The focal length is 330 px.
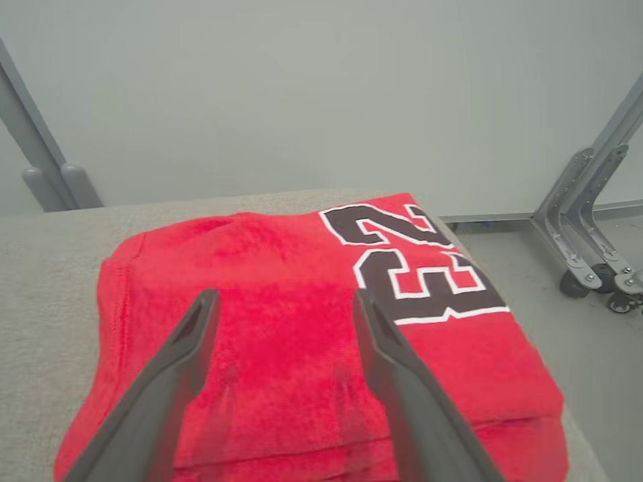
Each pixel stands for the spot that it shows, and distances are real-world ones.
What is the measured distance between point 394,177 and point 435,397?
63.4 centimetres

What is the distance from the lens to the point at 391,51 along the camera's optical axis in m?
0.514

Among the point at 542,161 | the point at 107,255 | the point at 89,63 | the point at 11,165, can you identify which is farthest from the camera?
the point at 542,161

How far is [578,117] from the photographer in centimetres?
62.8

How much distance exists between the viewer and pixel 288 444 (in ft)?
0.382

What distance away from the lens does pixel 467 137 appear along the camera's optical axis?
63.2 cm

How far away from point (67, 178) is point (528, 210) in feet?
3.080

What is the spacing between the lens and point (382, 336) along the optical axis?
0.090 meters

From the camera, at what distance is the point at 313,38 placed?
19.09 inches

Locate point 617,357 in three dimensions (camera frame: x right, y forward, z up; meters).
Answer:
(0.559, 0.662, -0.221)

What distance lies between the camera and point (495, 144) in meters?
0.648

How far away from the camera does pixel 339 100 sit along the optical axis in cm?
55.2

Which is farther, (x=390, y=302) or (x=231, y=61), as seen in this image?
(x=231, y=61)

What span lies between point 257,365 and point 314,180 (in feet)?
1.780

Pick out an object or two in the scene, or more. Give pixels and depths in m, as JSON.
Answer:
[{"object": "angled metal leg", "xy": [567, 194], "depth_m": 0.767}, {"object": "grey floor", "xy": [641, 374], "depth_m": 0.633}]

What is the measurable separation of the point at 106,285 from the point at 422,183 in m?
0.628

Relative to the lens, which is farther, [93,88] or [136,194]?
[136,194]

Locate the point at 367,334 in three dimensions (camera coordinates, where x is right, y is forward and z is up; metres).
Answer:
(0.013, 0.093, -0.026)
